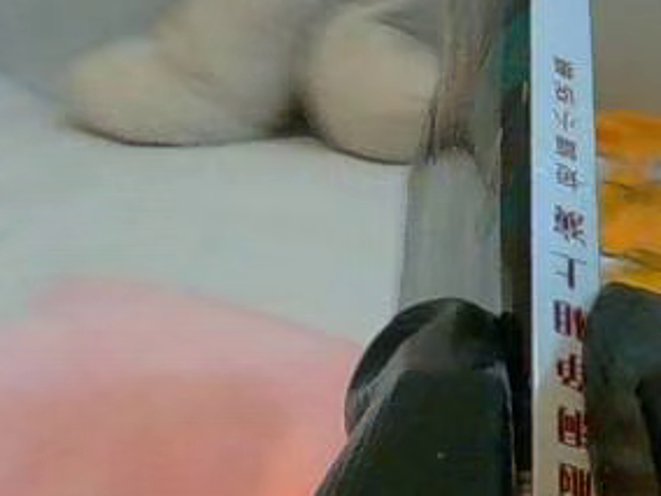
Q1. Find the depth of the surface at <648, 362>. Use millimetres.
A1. It's about 75 millimetres away.

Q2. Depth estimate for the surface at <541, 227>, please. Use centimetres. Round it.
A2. 9 centimetres.

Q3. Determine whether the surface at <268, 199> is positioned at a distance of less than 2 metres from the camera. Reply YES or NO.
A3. YES.

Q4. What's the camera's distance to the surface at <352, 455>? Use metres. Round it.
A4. I'd say 0.07 metres.

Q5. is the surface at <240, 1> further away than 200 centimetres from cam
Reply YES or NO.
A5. NO.

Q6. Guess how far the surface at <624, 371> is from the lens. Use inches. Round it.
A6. It's about 3 inches away.

